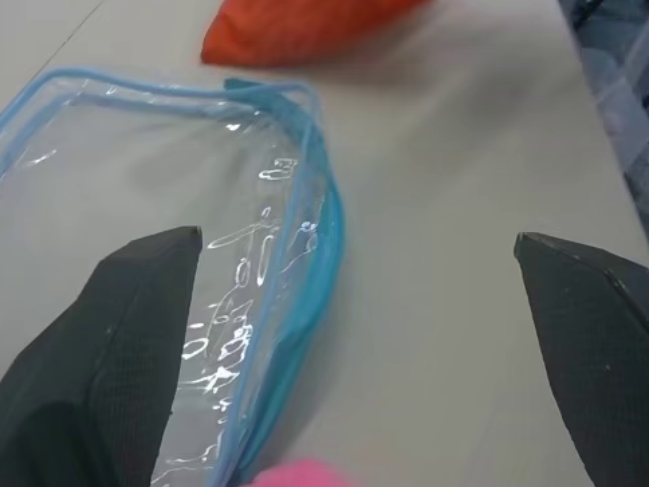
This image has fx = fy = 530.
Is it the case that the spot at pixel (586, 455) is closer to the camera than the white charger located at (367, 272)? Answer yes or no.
no white charger visible
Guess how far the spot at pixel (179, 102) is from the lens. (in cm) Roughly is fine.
33 cm
